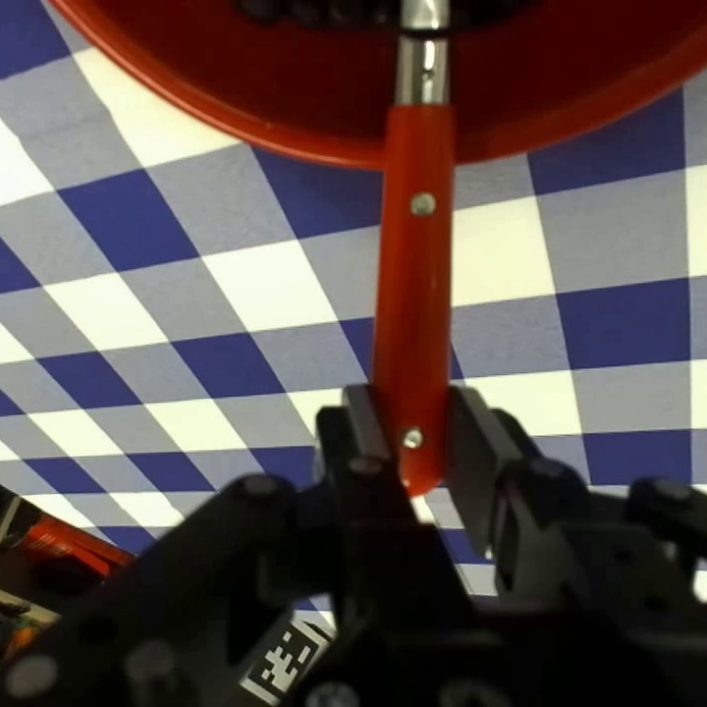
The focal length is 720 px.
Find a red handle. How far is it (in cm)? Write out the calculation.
Position in the image: (413, 283)
Edges: (377, 298), (449, 301)
Size in pixels = √((449 − 377)² + (301 − 298)²) = 72 px
Physical size ≈ 1.5 cm
Depth = focal length × physical size / size in pixels = 720 × 1.5 / 72 = 15.0 cm
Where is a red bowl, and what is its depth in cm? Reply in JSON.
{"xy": [287, 84], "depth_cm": 17.8}
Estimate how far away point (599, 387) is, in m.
0.289
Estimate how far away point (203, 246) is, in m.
0.278
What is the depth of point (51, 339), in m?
0.350
